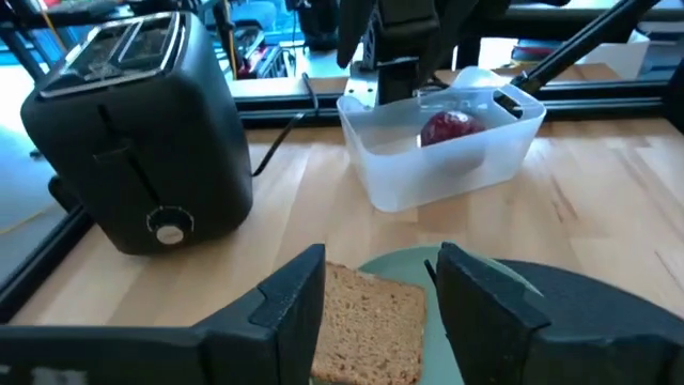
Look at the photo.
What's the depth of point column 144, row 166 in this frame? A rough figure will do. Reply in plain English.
It's about 29cm away.

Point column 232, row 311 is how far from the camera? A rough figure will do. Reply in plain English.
6cm from the camera.

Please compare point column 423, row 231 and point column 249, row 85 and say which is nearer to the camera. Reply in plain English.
It looks like point column 423, row 231 is nearer.

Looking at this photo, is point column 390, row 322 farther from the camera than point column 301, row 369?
Yep.

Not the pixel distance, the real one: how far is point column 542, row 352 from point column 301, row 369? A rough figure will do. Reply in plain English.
My estimate is 5cm.

